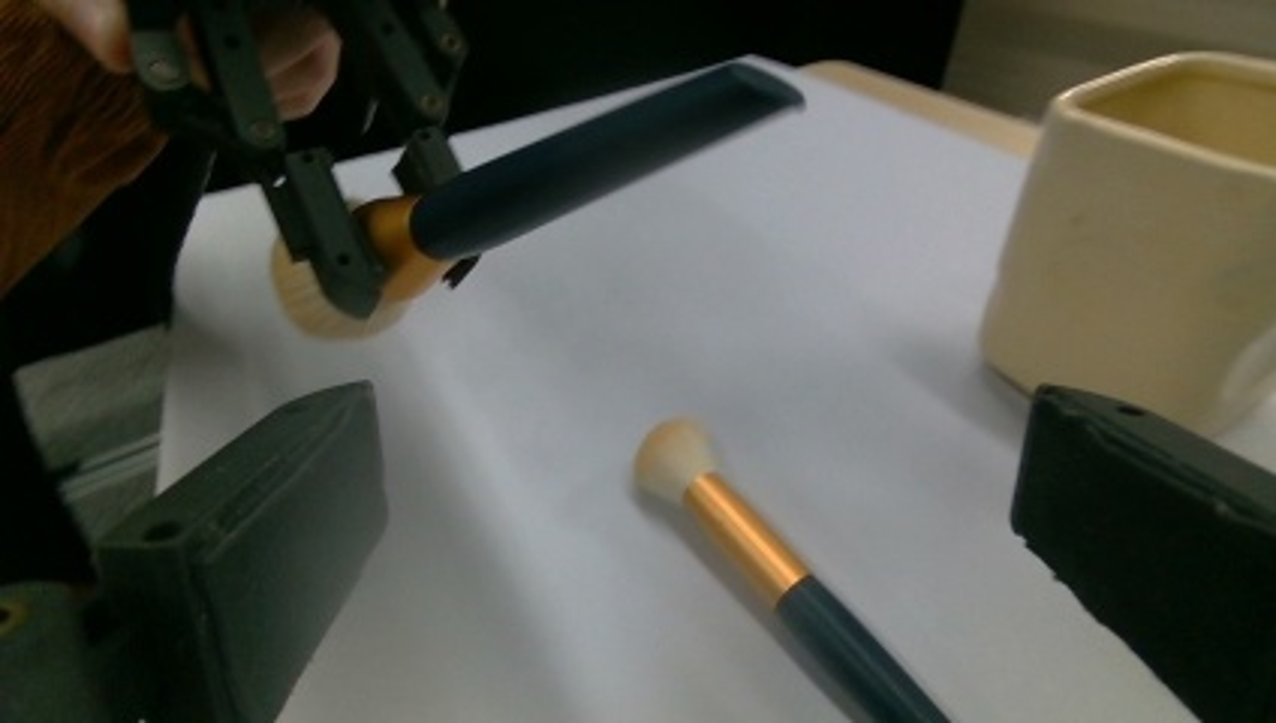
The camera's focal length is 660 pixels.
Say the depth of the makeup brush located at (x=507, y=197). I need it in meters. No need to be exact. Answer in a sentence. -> The distance between the lens and the makeup brush located at (x=507, y=197) is 0.12 meters.
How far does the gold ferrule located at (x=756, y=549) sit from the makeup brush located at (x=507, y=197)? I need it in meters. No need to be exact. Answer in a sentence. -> The distance of the makeup brush located at (x=507, y=197) from the gold ferrule located at (x=756, y=549) is about 0.13 meters.
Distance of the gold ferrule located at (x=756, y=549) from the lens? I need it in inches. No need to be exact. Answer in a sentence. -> The depth of the gold ferrule located at (x=756, y=549) is 8 inches.
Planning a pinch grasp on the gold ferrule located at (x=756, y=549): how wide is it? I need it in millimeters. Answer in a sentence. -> The span of the gold ferrule located at (x=756, y=549) from edge to edge is 15 millimeters.
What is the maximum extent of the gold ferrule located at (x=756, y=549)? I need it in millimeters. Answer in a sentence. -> Taking its longest dimension, the gold ferrule located at (x=756, y=549) measures about 43 millimeters.
